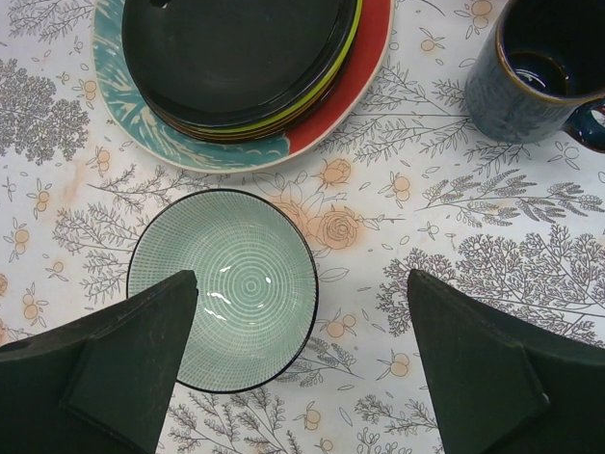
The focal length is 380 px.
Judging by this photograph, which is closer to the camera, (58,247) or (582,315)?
(582,315)

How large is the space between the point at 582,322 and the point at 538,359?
8.17 inches

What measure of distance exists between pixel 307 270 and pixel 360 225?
0.062 meters

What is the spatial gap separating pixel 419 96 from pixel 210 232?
0.166m

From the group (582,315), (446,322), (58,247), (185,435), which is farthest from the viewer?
(58,247)

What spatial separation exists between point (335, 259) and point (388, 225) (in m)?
0.042

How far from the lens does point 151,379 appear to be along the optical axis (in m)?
0.106

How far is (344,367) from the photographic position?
0.815ft

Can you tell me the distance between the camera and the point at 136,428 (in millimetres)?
97

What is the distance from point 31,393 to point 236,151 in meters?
0.208

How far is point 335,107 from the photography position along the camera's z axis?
237mm

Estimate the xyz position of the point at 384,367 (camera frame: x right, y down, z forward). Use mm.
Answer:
(54, 91, 244)

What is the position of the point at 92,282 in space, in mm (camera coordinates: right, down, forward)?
(-160, 43, 287)

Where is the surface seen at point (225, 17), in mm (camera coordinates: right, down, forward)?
(-47, -129, 234)

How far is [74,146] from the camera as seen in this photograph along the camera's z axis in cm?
30.0

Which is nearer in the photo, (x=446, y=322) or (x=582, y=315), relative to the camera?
(x=446, y=322)

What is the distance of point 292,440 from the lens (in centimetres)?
25.1

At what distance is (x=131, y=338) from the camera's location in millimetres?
94

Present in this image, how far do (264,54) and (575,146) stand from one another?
7.91 inches

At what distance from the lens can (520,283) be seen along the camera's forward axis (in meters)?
0.233

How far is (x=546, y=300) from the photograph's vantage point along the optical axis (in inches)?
9.04

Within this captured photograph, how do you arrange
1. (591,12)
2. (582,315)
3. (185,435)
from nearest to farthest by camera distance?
(591,12) < (582,315) < (185,435)
